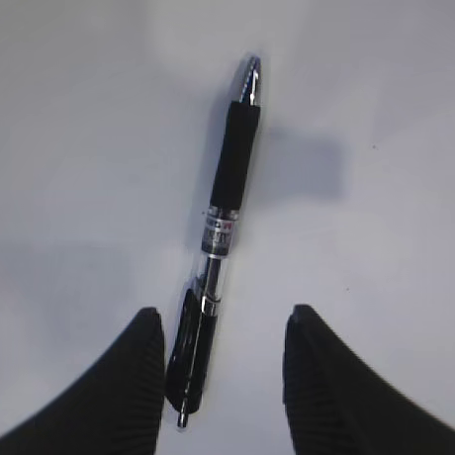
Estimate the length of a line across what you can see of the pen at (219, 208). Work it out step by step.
Physical size ~ 14.2 cm
Edge pixels: (178, 412), (251, 56)
Apparent size = sqrt((251 - 178)**2 + (412 - 56)**2) = 363 px
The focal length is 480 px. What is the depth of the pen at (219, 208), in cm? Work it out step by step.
Distance = focal length * physical size / apparent size = 480 * 14.2 / 363 = 18.8 cm
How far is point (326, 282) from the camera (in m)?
0.191
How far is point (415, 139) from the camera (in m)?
0.177
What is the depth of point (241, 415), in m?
0.206
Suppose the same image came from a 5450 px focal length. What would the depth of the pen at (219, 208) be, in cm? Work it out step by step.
Distance = focal length * physical size / apparent size = 5450 * 14.2 / 363 = 213.2 cm
